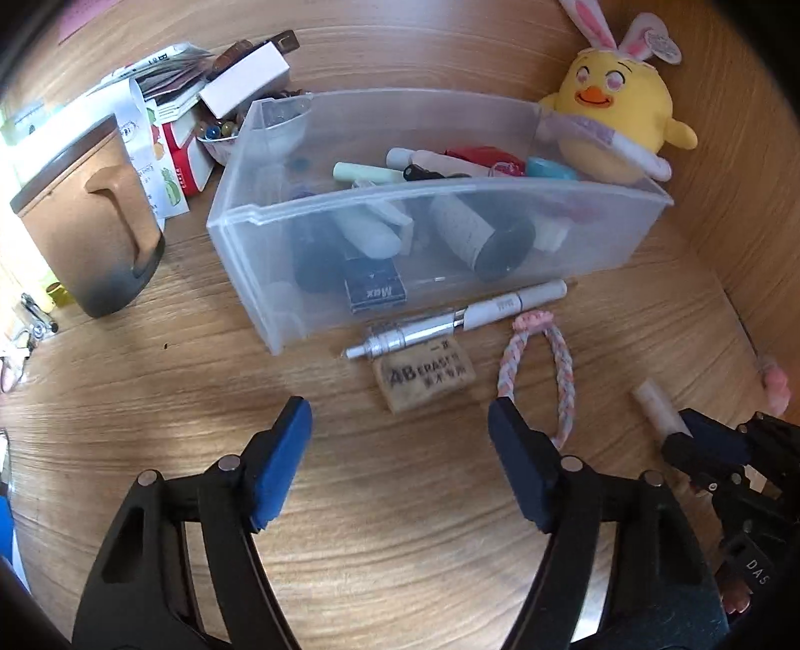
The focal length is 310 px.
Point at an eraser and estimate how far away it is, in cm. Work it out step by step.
Location: (412, 375)
Opposite edges: (380, 388), (467, 356)
Apparent span = sqrt((467 - 380)^2 + (388 - 356)^2) = 93 px
Real span: about 4.1 cm
Distance from the camera = focal length * real span / apparent span = 310 * 4.1 / 93 = 13.7 cm
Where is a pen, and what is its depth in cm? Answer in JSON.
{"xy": [481, 312], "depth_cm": 14.7}
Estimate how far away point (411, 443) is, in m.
0.119
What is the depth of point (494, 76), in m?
0.269
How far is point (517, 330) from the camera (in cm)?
14.8
